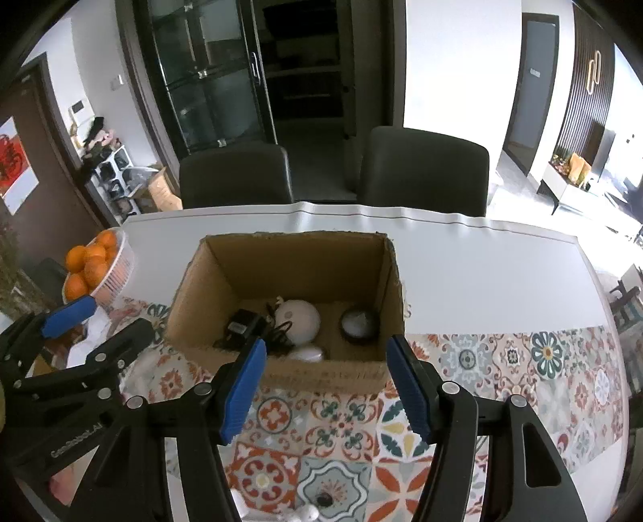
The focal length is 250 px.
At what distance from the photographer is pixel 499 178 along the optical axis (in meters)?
1.40

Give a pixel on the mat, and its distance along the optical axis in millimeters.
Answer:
(348, 474), 241 millimeters

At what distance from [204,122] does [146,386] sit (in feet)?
5.11

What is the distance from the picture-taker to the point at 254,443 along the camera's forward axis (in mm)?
270

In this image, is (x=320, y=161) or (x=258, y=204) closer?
(x=258, y=204)

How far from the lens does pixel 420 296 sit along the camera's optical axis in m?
0.39

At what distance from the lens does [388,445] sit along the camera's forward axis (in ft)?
0.85

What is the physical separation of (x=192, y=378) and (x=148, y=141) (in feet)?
5.64

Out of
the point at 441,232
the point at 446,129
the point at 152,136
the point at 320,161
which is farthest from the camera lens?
the point at 320,161

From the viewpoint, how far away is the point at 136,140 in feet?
3.84

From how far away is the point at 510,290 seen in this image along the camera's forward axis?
374mm

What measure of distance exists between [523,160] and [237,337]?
11.485 ft

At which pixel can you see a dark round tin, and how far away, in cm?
[359, 324], 33.0 cm

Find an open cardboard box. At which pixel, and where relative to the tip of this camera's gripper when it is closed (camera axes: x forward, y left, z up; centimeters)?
(193, 281), offset (13.8, 15.9, 3.1)

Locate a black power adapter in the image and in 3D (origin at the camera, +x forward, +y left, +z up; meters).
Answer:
(240, 325), at (0.328, 0.118, -0.069)

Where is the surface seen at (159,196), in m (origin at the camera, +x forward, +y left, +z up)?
(1.434, 1.197, 0.582)

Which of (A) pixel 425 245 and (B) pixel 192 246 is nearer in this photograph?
(A) pixel 425 245

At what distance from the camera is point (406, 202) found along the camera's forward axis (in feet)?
2.18

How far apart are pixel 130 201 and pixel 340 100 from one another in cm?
247.9

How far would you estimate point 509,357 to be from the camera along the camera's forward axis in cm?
30.3

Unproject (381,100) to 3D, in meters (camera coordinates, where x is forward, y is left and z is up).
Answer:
(1.124, -0.321, 1.005)
